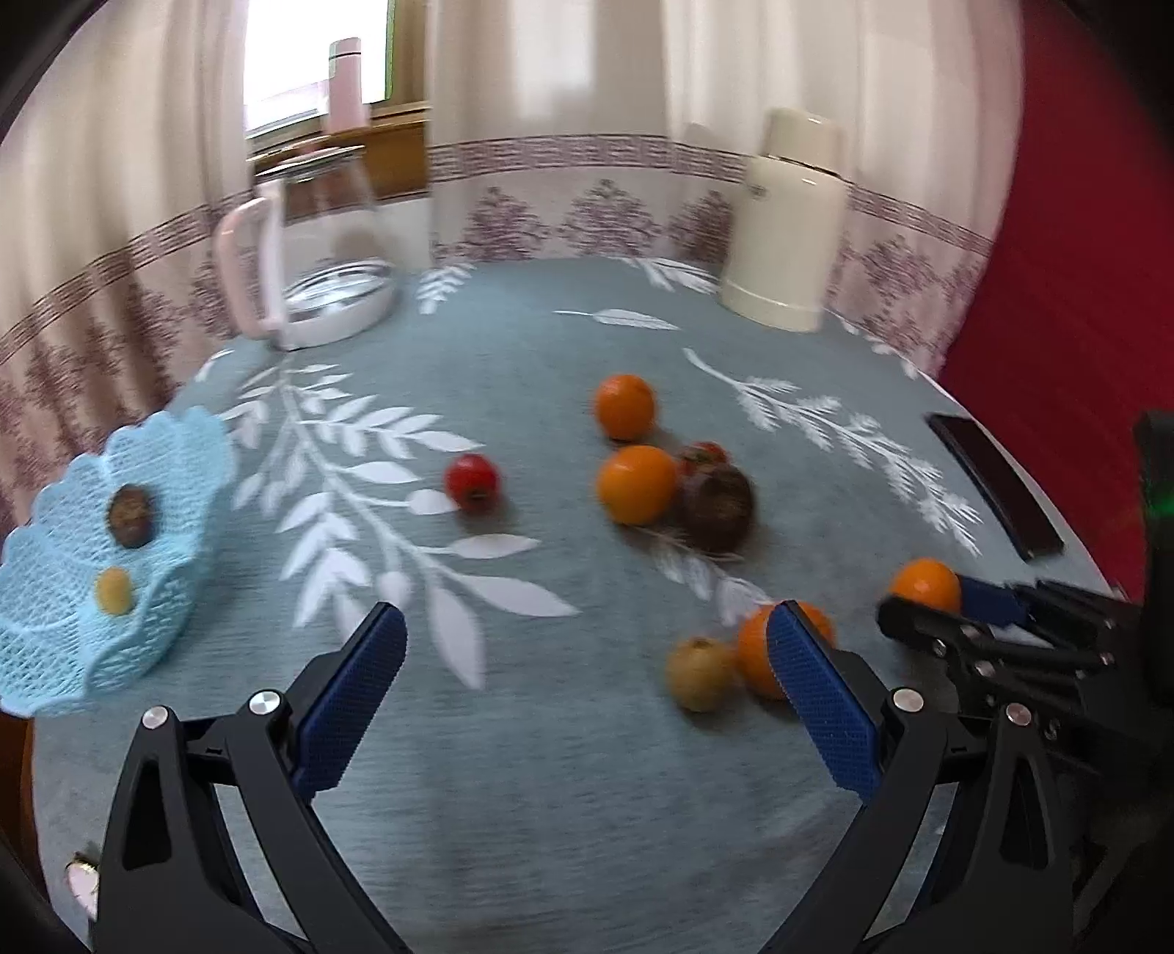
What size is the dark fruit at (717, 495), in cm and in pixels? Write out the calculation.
Physical size: about 4.2 cm
Edge pixels: (717, 464), (717, 552)
Apparent size = 552 - 464 = 88 px
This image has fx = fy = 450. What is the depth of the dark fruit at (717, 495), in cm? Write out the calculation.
Distance from the camera = focal length * physical size / apparent size = 450 * 4.2 / 88 = 21.5 cm
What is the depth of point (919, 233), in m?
0.61
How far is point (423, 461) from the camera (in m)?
0.25
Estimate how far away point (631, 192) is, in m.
0.54
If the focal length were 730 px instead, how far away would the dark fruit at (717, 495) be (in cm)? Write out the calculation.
Distance from the camera = focal length * physical size / apparent size = 730 * 4.2 / 88 = 34.8 cm
